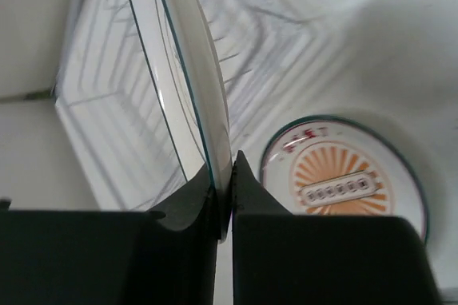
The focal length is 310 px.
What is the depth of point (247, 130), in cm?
44.7
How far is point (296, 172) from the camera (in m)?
0.396
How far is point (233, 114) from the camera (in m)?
0.458
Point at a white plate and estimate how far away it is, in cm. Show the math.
Pixel: (327, 166)
Edge pixels: (262, 154), (418, 185)
Size in pixels = √((418 - 262)² + (185 - 154)²) = 159 px
Actual size ≈ 18.1 cm
Depth = focal length × actual size / size in pixels = 310 × 18.1 / 159 = 35.3 cm
